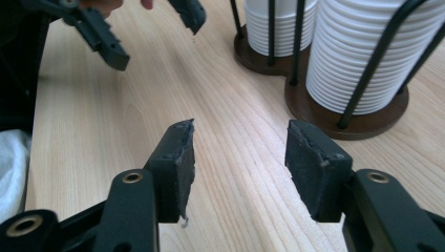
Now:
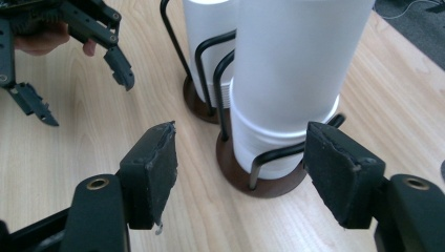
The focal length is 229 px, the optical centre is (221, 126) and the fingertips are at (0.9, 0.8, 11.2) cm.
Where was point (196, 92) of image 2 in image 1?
[250, 47]
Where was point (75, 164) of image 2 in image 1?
[122, 134]
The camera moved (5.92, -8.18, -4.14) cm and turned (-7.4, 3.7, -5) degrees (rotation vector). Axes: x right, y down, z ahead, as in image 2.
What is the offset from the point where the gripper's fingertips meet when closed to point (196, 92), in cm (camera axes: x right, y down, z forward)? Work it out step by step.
In image 1: (250, 47)
Lens distortion: small
With the camera's turn undone = (250, 47) rotated by (7.4, -3.7, 5) degrees = (245, 15)
Parallax in y = 15 - 92 = -77 px
Pixels from centre = 15 - 126 = -111 px
Depth = (focal length × move down - pixels from centre × move ahead) / parallax = (229 × (-8.18) - (-111) × (-4.14)) / (-77) = (-1873.22 - 459.54) / (-77) = -2332.76 / (-77) = 30.3 cm
Right of the camera = (x - centre x) × depth / focal length = (196 - 221) × 30.3 / 229 = -3.3 cm
Down from the camera = (y - centre y) × depth / focal length = (92 - 126) × 30.3 / 229 = -4.5 cm
From the fingertips = (right, down, depth) - fingertips = (-3.3, -4.5, 30.3) - (0.9, 0.8, 11.2) = (-4.2, -5.3, 19.1) cm
Is that point where the fingertips would close? no
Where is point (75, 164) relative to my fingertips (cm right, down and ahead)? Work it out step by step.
In image 1: (122, 134)
Lens distortion: small
With the camera's turn undone = (122, 134) rotated by (7.4, -3.7, 5) degrees = (104, 94)
Parallax in y = 94 - 164 = -70 px
Pixels from centre = 94 - 126 = -32 px
Depth = (focal length × move down - pixels from centre × move ahead) / parallax = (229 × (-8.18) - (-32) × (-4.14)) / (-70) = (-1873.22 - 132.48) / (-70) = -2005.7 / (-70) = 28.7 cm
Right of the camera ≈ -18.6 cm
Down from the camera ≈ 4.8 cm
From the fingertips = (right, down, depth) - fingertips = (-18.6, 4.8, 28.7) - (0.9, 0.8, 11.2) = (-19.5, 4.0, 17.5) cm
Is that point where the fingertips would close? no
